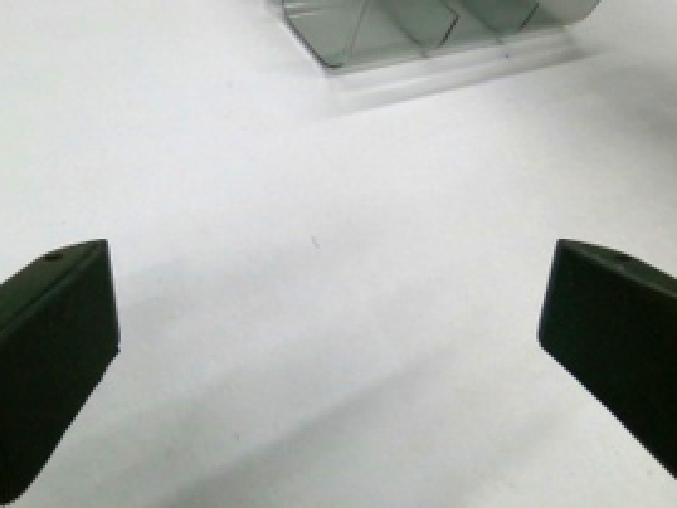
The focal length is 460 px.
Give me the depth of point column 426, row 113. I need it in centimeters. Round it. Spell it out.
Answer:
Twenty-two centimetres.
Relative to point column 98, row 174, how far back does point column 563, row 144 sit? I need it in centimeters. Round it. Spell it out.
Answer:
Eight centimetres.
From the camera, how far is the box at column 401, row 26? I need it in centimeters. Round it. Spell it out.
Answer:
Twenty centimetres.
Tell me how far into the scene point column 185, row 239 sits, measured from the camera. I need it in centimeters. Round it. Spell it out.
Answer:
Fifteen centimetres.
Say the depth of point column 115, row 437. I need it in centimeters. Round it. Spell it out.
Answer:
Eleven centimetres.
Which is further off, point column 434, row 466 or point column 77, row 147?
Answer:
Point column 77, row 147.
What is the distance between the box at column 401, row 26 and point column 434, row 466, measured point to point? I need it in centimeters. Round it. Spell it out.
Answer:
Eighteen centimetres.
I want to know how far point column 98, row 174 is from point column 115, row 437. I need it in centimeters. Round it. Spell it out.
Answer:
Nine centimetres.
